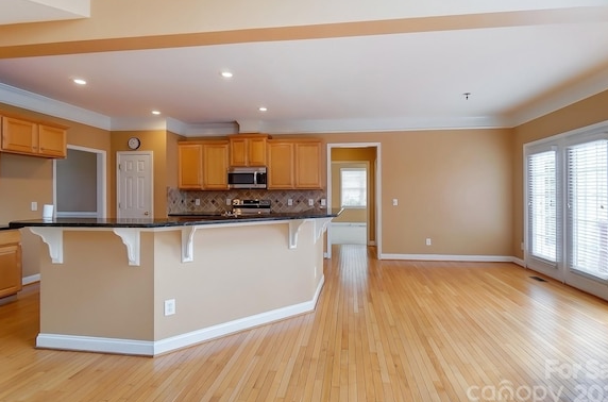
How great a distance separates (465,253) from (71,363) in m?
5.69

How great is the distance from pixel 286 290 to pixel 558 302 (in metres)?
3.08

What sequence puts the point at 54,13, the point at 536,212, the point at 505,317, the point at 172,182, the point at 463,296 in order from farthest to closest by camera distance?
1. the point at 172,182
2. the point at 536,212
3. the point at 463,296
4. the point at 505,317
5. the point at 54,13

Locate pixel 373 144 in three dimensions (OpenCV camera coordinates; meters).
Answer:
(1.30, -1.06, 5.99)

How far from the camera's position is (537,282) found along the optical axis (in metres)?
4.40

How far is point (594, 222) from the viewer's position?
12.3ft

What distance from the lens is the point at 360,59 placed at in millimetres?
3246

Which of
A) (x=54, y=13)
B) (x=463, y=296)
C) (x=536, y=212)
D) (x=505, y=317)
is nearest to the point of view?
(x=54, y=13)

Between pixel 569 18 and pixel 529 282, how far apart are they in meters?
3.65

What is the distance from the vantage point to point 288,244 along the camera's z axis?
325 cm

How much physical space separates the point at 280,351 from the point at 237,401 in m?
0.64

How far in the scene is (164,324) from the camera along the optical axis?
2.54 meters

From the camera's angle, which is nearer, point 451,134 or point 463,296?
point 463,296

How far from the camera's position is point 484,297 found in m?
3.80

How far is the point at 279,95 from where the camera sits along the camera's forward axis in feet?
14.6

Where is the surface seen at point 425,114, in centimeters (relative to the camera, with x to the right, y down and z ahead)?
(210, -150, 551)

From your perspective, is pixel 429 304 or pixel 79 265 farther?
pixel 429 304

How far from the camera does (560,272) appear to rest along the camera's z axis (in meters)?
4.39

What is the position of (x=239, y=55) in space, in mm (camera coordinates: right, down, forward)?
(-625, -1421, 3184)

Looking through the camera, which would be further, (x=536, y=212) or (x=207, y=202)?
(x=207, y=202)

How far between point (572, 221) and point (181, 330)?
15.7ft

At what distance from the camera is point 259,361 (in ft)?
7.89

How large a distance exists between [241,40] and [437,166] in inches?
181
